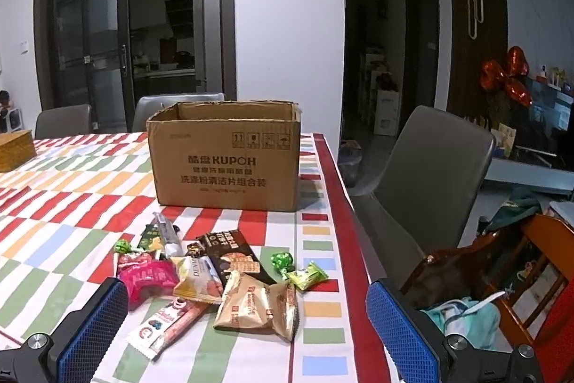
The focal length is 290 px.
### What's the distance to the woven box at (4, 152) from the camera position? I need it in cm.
66.0 centimeters

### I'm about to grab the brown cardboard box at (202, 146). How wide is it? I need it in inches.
8.9 inches

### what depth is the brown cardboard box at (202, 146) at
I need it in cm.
42.0 centimeters

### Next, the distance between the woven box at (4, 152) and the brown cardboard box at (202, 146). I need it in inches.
28.9 inches

